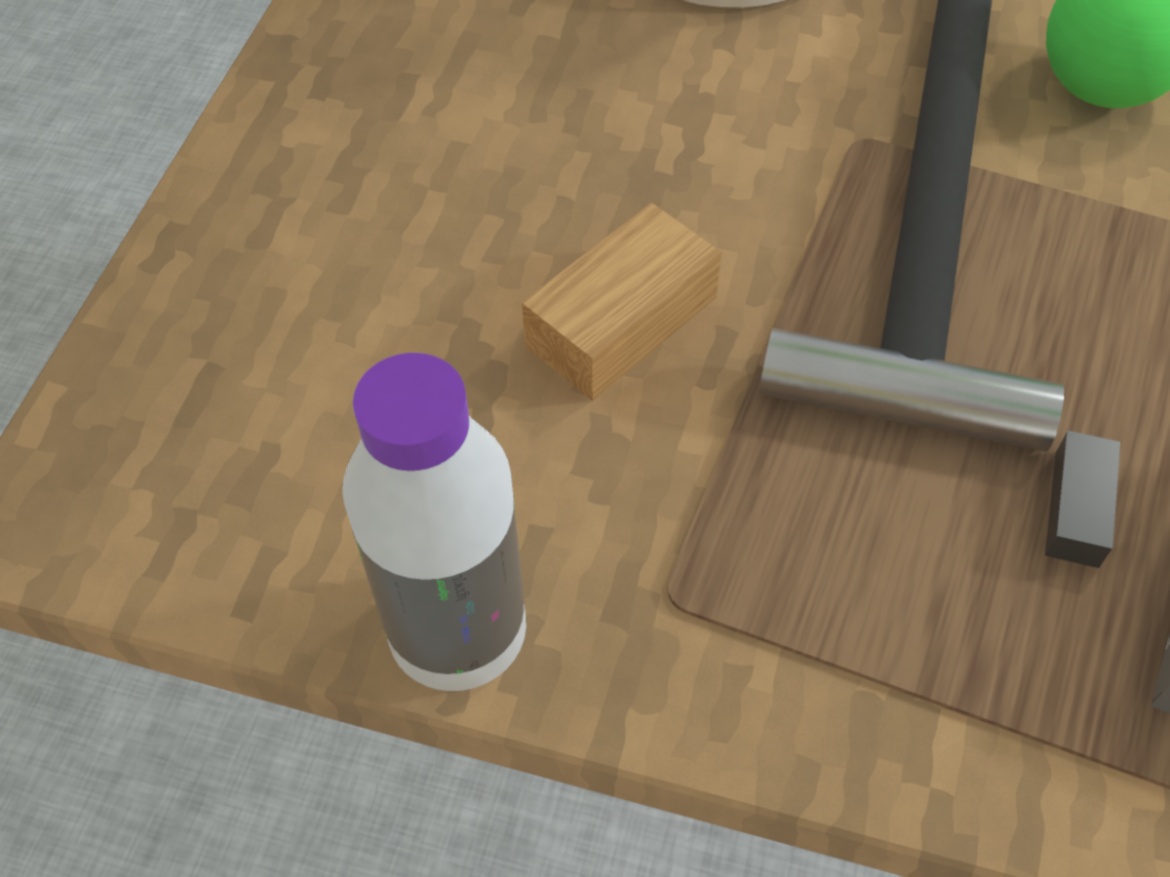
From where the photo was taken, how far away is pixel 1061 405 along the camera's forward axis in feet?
1.599

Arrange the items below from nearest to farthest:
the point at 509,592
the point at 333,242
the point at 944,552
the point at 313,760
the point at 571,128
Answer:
the point at 509,592
the point at 944,552
the point at 333,242
the point at 571,128
the point at 313,760

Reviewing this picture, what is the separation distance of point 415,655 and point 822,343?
19.3 centimetres

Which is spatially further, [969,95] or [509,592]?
[969,95]

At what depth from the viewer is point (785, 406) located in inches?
20.46

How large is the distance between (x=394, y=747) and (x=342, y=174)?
806 millimetres

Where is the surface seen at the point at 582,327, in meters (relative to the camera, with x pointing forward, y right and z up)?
(0.509, -0.001, 0.043)

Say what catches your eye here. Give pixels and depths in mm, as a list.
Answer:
- bottle (435, 524): 370 mm

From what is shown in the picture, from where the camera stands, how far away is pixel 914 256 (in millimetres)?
530

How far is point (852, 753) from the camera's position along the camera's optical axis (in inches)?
17.56

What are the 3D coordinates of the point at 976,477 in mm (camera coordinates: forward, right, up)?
(501, 148, -15)

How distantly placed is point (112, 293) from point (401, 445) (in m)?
0.268

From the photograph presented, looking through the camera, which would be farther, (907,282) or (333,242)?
(333,242)

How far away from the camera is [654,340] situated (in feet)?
1.752

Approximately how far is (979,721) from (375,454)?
233 millimetres

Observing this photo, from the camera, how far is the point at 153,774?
126.6 cm

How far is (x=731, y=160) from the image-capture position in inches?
23.49

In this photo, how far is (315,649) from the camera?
1.536 feet
